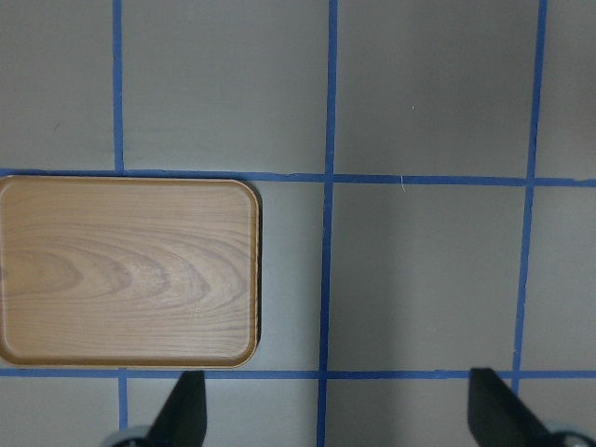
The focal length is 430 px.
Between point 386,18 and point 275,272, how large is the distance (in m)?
0.322

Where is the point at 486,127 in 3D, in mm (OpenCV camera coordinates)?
(221, -116, 512)

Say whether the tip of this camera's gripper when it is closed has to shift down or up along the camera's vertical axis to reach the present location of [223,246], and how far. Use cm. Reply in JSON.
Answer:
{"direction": "up", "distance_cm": 3.3}

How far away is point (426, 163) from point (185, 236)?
11.73 inches

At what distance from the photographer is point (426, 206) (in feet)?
1.698

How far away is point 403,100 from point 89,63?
0.361 meters

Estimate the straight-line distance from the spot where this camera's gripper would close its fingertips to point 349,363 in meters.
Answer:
0.391

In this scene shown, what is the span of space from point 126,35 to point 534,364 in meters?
0.627

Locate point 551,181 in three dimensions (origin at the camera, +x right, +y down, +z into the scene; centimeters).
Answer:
(30.3, -5.3, 52.1)

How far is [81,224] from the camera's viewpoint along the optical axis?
0.502 metres

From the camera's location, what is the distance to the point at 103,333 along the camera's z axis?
515mm

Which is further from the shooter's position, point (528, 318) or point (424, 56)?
point (528, 318)

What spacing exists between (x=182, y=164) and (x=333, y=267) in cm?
21.6

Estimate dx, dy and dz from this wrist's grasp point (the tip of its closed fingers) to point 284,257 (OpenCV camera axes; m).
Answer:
(-0.032, -0.019, 0.356)

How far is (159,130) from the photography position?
1.632 feet

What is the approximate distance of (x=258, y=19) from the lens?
0.490 m

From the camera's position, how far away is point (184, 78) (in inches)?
19.41

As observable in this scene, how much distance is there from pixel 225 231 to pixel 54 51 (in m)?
0.278

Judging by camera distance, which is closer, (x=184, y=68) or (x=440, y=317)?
(x=184, y=68)

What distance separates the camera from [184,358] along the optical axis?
1.711 feet

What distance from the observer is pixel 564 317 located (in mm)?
537

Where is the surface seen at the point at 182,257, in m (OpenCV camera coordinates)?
(-0.140, 0.038, 0.510)

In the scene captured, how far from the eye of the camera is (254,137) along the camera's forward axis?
0.502 metres

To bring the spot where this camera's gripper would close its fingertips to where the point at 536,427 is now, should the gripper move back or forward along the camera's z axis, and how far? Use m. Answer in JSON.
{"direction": "back", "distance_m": 0.048}

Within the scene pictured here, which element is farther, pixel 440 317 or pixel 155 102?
pixel 440 317
